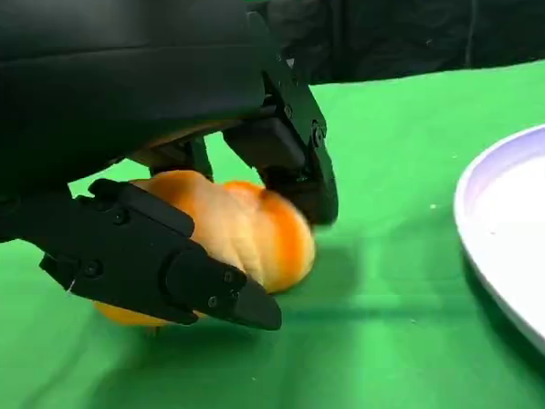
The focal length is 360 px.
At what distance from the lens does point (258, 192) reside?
0.143 metres

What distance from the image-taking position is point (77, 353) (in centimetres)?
14.4

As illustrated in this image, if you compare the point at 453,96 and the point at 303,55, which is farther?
the point at 303,55

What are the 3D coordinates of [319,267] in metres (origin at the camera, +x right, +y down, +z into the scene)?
(0.021, 0.029, 0.165)

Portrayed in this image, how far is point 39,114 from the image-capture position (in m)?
0.054

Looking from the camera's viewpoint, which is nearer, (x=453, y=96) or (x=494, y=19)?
(x=453, y=96)

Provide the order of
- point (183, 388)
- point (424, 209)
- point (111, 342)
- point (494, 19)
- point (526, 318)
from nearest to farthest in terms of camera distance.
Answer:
point (526, 318) → point (183, 388) → point (111, 342) → point (424, 209) → point (494, 19)

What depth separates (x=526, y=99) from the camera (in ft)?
0.966

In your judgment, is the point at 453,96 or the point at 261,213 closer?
the point at 261,213

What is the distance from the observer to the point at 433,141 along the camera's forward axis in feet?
0.850

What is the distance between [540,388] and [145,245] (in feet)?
0.398

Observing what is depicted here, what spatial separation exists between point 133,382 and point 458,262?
0.457 feet

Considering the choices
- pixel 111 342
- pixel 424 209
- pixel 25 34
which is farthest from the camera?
pixel 424 209

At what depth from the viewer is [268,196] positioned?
143 mm

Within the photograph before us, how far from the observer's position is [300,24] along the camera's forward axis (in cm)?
62.7

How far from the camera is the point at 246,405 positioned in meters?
0.115

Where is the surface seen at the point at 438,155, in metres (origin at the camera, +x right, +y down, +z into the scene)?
(0.111, -0.033, 0.240)

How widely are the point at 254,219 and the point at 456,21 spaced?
24.95 inches

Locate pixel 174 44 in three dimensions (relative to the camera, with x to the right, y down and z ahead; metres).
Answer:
(-0.019, -0.031, 0.069)

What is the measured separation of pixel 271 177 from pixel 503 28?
2.169ft

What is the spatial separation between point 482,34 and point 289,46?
32.4cm

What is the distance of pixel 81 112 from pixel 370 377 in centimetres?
11.2

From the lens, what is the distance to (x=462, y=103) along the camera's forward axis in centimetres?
30.9
